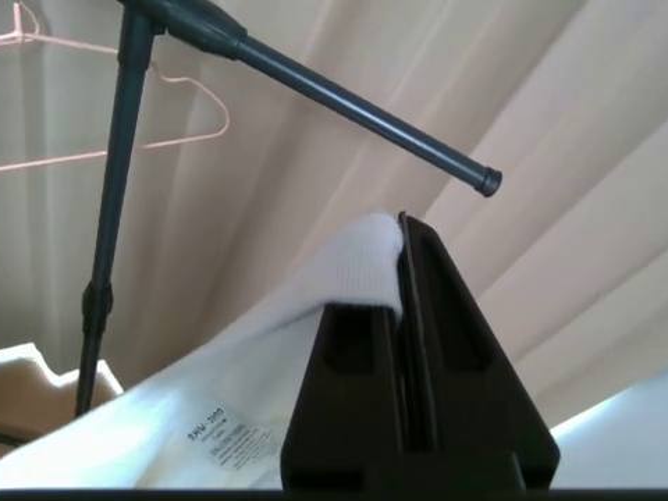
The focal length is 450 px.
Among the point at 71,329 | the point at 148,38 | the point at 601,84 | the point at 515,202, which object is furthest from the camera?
the point at 71,329

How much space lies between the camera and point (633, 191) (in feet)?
2.059

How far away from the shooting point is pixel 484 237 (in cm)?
73.9

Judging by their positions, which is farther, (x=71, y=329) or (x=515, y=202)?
(x=71, y=329)

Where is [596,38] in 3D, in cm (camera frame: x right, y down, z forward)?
(30.6, -24.7, 51.0)

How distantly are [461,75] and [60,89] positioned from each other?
57.8 cm

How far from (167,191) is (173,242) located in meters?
0.116

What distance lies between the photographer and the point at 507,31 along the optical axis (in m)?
0.530

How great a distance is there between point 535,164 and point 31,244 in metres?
0.974

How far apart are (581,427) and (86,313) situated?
1.053 metres

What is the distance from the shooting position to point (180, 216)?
31.62 inches

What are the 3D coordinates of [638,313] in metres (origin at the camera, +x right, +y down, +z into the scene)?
(0.553, 0.115, 0.793)

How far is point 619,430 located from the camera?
937mm

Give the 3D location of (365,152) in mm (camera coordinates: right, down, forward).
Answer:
(47, -146, 676)

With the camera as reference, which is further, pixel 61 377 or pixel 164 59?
pixel 61 377

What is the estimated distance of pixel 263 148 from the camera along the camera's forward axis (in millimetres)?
714

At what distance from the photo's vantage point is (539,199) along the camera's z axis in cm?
66.9

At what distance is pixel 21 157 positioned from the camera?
2.641 feet

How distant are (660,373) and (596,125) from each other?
603 mm

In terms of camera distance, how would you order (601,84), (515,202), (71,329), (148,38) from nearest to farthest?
(148,38), (601,84), (515,202), (71,329)

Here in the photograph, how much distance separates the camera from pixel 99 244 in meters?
0.512

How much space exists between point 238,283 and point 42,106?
441mm

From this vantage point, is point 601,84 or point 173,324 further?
point 173,324
